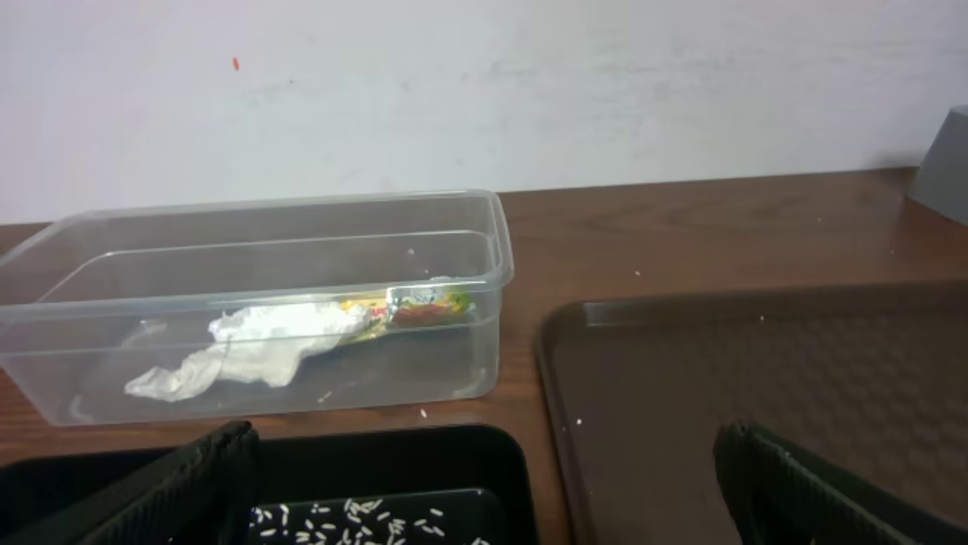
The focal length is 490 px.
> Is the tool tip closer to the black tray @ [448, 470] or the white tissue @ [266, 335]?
the black tray
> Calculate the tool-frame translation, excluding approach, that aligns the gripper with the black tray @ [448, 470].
left 0.021 m / down 0.138 m
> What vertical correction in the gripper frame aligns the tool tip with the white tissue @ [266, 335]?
down 0.080 m
